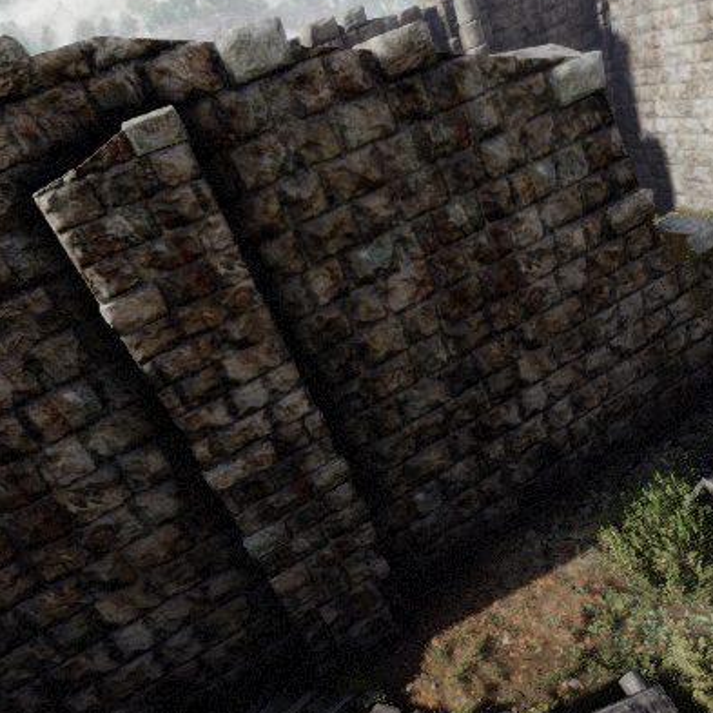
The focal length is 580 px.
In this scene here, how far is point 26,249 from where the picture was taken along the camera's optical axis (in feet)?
17.5

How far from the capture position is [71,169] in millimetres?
5226

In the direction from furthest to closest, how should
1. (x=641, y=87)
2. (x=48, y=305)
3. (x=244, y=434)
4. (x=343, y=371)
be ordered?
(x=641, y=87) → (x=343, y=371) → (x=244, y=434) → (x=48, y=305)

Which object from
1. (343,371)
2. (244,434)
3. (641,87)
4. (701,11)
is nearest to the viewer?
(244,434)

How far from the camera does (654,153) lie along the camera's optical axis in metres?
16.8

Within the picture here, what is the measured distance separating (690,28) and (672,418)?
11.2 meters

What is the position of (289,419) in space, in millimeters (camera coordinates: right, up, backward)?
(-685, -648, -6325)

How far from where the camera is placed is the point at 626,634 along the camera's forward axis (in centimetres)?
652

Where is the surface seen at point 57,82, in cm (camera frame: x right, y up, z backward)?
(-249, 232, -497)

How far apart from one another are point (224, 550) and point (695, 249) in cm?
754

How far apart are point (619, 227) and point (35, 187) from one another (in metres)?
6.65

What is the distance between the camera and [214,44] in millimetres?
5229

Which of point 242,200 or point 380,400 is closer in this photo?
point 242,200

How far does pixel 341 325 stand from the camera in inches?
260

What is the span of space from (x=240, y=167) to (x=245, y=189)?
212 millimetres

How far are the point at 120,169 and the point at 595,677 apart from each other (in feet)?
22.8

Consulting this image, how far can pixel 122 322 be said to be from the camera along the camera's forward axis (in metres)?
5.41

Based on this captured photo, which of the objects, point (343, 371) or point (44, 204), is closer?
point (44, 204)

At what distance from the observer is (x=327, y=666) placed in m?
7.73

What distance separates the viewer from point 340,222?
20.3ft

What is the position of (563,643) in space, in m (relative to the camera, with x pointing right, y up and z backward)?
(2.43, -3.30, -6.80)

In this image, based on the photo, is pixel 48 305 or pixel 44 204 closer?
pixel 44 204

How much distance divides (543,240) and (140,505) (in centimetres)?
560
